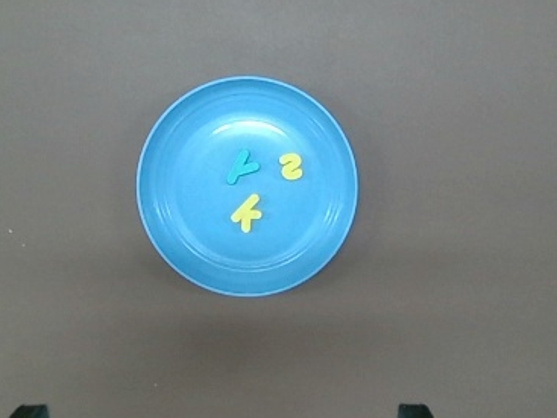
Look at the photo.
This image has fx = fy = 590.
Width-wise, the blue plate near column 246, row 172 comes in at 19.6 centimeters.
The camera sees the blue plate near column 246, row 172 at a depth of 53.8 centimeters.
